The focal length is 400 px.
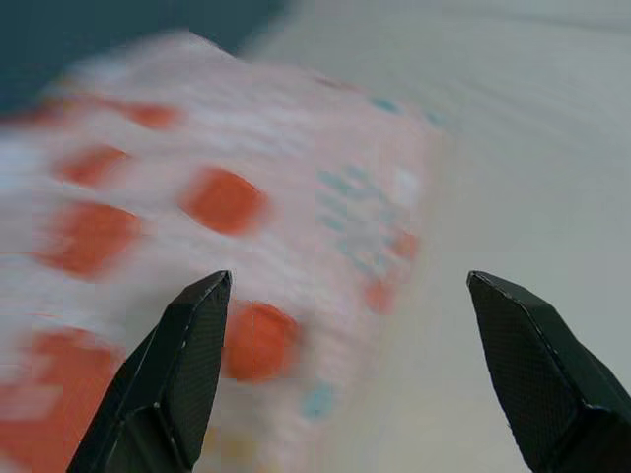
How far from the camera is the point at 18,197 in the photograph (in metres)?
0.236

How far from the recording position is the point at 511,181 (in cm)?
41.6

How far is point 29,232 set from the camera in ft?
0.726

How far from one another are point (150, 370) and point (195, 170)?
20.7 cm

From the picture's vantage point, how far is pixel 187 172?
0.260m

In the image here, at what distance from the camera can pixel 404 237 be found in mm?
318

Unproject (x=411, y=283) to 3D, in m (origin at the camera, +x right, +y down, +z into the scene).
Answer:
(0.078, 0.042, 0.326)

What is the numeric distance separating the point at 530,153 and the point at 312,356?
0.365 metres

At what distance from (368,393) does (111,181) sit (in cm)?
21.7

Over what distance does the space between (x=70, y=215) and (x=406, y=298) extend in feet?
0.785

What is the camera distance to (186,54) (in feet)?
1.188

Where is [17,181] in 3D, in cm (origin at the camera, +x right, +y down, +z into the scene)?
(-18.3, -3.1, 24.4)

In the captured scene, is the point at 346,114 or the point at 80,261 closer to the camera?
the point at 80,261

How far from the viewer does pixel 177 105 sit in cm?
30.3

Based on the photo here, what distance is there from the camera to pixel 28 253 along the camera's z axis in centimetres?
21.3

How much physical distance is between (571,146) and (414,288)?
0.966 feet

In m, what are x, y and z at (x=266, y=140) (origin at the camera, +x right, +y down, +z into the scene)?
(-0.036, -0.066, 0.290)

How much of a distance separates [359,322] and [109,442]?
21.5 centimetres

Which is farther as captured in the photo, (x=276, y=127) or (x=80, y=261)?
(x=276, y=127)

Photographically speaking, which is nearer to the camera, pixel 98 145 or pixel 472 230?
pixel 98 145

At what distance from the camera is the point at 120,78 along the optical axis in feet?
1.074
